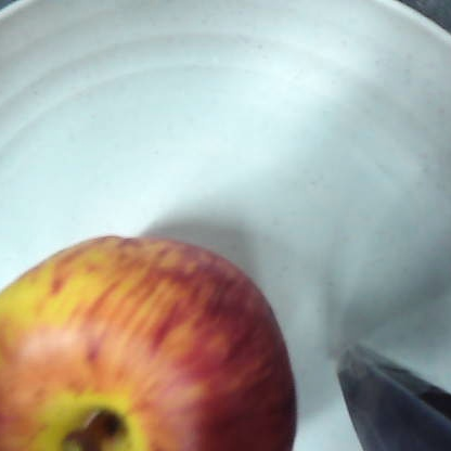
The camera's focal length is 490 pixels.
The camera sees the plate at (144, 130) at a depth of 14.1 cm.
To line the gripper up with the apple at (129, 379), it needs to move 0.7 cm left.
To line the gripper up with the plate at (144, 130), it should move 0.9 cm left and 5.6 cm up.
